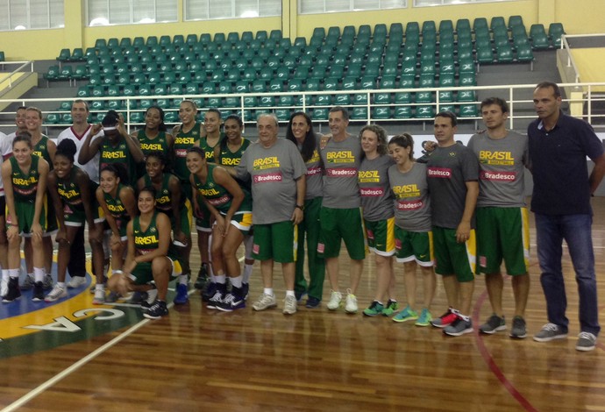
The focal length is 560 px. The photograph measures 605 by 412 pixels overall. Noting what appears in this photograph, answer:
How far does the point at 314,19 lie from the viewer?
52.3ft

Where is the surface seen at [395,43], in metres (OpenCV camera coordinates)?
(2.36, -4.14, 14.34)

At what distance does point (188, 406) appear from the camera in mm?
2846

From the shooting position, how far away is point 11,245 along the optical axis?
4.83 meters

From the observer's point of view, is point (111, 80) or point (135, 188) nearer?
point (135, 188)

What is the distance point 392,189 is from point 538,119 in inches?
43.1

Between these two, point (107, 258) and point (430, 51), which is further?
point (430, 51)

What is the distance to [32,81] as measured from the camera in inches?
653

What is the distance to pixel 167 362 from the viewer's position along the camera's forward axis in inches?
135

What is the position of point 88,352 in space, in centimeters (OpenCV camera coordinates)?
(-137, 94, 361)

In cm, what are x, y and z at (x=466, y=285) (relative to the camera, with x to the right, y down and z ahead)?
(114, 55, 391)

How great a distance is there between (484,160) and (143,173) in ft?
9.89

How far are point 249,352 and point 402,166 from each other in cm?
170

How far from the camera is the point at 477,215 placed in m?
3.84

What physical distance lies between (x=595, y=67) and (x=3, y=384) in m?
13.0

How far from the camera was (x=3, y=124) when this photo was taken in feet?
44.2

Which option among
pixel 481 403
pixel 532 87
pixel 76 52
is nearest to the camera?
pixel 481 403

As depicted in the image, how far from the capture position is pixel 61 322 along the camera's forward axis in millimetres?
4230

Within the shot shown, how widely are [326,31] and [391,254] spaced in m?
12.6

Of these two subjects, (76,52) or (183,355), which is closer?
(183,355)

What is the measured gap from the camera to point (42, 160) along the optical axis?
477 centimetres

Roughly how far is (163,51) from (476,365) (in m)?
14.7

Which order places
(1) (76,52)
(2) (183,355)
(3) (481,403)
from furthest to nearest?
(1) (76,52) → (2) (183,355) → (3) (481,403)
